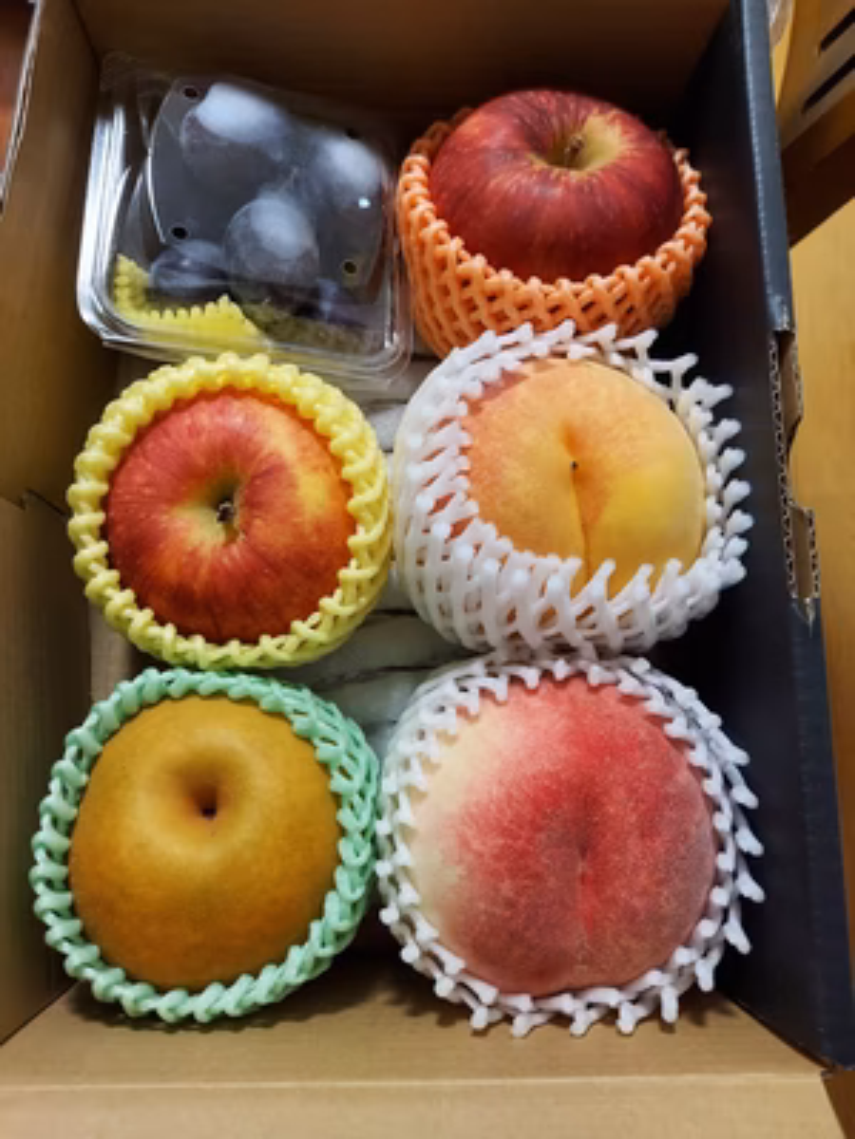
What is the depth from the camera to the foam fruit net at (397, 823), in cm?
26.5
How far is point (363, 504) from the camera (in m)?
0.25
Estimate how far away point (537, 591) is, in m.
0.25
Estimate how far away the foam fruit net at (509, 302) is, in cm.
30.3
